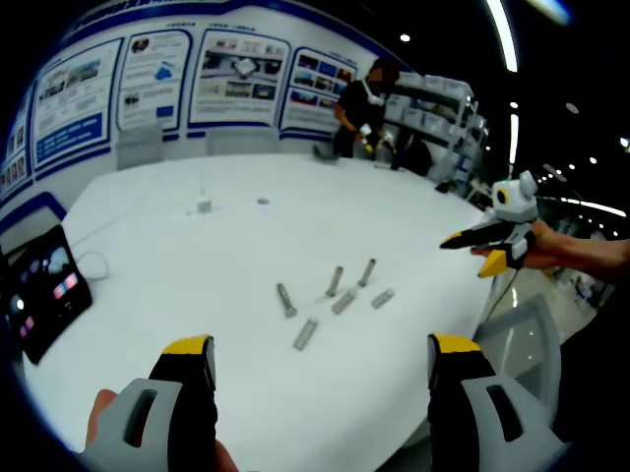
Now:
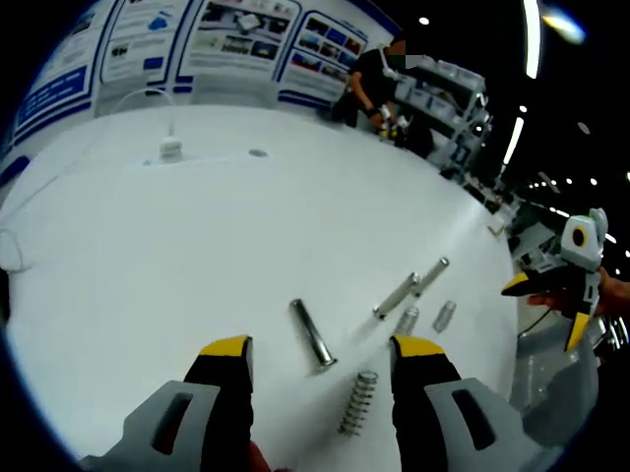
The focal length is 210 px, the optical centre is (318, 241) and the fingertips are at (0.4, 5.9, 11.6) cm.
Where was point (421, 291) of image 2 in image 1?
[366, 282]
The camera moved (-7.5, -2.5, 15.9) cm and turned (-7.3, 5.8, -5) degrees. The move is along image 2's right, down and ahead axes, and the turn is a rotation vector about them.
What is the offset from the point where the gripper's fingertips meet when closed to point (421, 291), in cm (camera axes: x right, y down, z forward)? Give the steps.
Same point in image 1: (366, 282)
Lens distortion: too large to triangulate
Estimated depth ≈ 21.8 cm
Right of the camera ≈ 12.0 cm
Down from the camera ≈ 5.9 cm
Offset = (right, down, depth) - fingertips = (12.0, 5.9, 21.8) - (0.4, 5.9, 11.6) = (11.6, 0.0, 10.2) cm
Between the fingers? no
